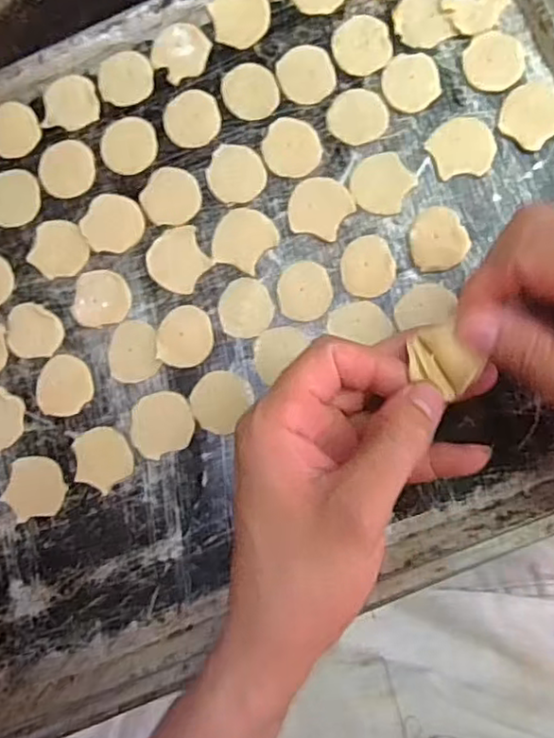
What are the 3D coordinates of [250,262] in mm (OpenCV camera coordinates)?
(-14, -57, 343)

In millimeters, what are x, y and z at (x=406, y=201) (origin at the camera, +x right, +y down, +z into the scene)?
(68, -88, 336)

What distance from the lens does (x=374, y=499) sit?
0.24 meters

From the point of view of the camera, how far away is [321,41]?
34.5 cm

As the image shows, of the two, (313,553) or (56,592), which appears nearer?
(313,553)

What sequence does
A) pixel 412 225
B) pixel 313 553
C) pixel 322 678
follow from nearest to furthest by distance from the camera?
pixel 313 553
pixel 412 225
pixel 322 678

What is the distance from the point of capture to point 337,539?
0.24m

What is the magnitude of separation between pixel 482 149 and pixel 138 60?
0.19 meters

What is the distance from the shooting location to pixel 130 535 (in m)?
0.34

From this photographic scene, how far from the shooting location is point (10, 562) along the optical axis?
34.4 centimetres

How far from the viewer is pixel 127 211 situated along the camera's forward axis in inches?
13.88

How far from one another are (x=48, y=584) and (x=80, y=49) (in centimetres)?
28.8

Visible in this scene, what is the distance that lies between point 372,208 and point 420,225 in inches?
1.03

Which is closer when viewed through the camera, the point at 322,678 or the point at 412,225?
the point at 412,225

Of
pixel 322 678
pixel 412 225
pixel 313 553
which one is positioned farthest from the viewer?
pixel 322 678

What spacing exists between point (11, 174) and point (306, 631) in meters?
0.29

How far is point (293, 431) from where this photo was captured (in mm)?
256

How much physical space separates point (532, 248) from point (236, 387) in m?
0.16

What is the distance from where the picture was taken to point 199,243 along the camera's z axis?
347 mm

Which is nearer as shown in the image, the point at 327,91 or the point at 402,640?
the point at 327,91

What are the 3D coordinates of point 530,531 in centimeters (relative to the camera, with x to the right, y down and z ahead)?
(12.0, 7.6, 30.9)

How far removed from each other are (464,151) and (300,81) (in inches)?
3.78

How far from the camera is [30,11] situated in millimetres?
409
